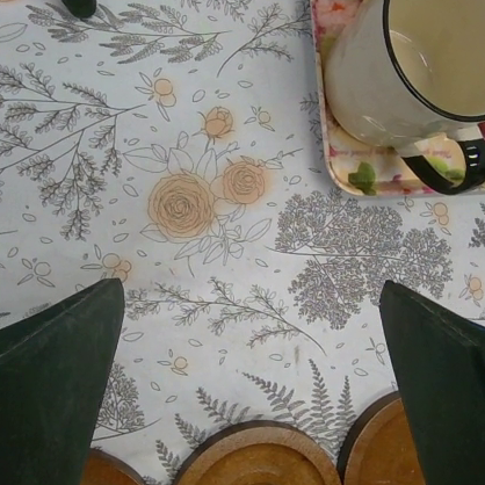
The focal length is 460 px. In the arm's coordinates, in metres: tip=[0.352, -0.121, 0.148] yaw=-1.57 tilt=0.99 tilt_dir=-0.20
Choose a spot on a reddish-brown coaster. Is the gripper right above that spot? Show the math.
Reddish-brown coaster: pixel (259, 465)
Where the gripper would land: (193, 284)
Error right in the picture: about 0.040 m
Error up in the picture: about -0.109 m
Picture right, in the arm's axes = (cos(yaw), sin(yaw)) = (cos(-1.57), sin(-1.57)) = (0.001, -1.000)
Picture up, in the arm's axes = (-sin(yaw), cos(yaw)) = (1.000, 0.001)
Move = error right * picture right + error up * picture up = 0.040 * (0.001, -1.000) + (-0.109) * (1.000, 0.001) = (-0.109, -0.040) m
Goal = tip + move = (0.352, -0.121) + (-0.109, -0.040) = (0.243, -0.161) m
Distance to move = sqrt((-0.109)^2 + (-0.040)^2) = 0.116 m
Lined up (within 0.02 m)? 0.116 >= 0.02, so no
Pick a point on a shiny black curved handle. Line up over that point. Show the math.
Shiny black curved handle: pixel (478, 163)
Where the gripper would land: (193, 284)
Error right in the picture: about 0.132 m
Error up in the picture: about 0.062 m
Picture right, in the arm's axes = (cos(yaw), sin(yaw)) = (cos(-1.57), sin(-1.57)) = (0.001, -1.000)
Picture up, in the arm's axes = (-sin(yaw), cos(yaw)) = (1.000, 0.001)
Move = error right * picture right + error up * picture up = 0.132 * (0.001, -1.000) + 0.062 * (1.000, 0.001) = (0.062, -0.132) m
Goal = tip + move = (0.352, -0.121) + (0.062, -0.132) = (0.414, -0.253) m
Distance to move = sqrt(0.062^2 + (-0.132)^2) = 0.146 m
Lined up before the move (within 0.02 m)? 0.146 >= 0.02, so no
